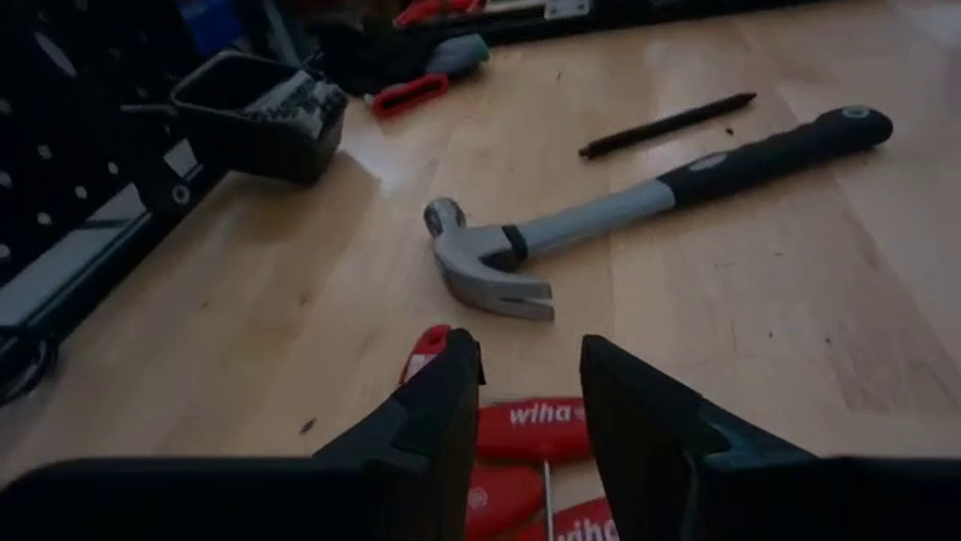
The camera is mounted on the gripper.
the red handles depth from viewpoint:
0.20 m
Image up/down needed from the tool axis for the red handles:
down
